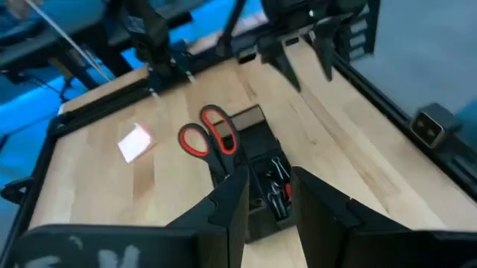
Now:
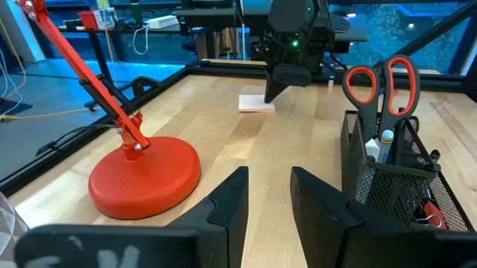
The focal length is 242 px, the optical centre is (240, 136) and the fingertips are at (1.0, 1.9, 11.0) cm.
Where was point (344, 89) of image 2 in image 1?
[184, 146]
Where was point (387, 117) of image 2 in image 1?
[225, 157]
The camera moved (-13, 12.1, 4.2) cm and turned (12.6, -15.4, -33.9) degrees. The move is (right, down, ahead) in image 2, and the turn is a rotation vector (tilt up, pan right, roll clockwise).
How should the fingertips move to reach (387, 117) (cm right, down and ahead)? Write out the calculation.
Same point in image 1: (225, 157)
Lens distortion: small
With the camera's turn undone = (225, 157) rotated by (-12.6, 15.4, 33.9) degrees = (262, 217)
Shift in x = 262 − 387 = -125 px
Pixels from centre = 262 − 240 = 22 px
Depth = (focal length × move right − pixels from centre × move ahead) / shift = (242 × (-13) − 22 × 4.2) / (-125) = (-3146 − 92.4) / (-125) = -3238.4 / (-125) = 25.9 cm
Right of the camera ≈ 15.9 cm
Down from the camera ≈ -2.1 cm
From the fingertips = (right, down, depth) − fingertips = (15.9, -2.1, 25.9) − (1.0, 1.9, 11.0) = (14.9, -4.0, 14.9) cm
Would closing now pinch that exact spot? no
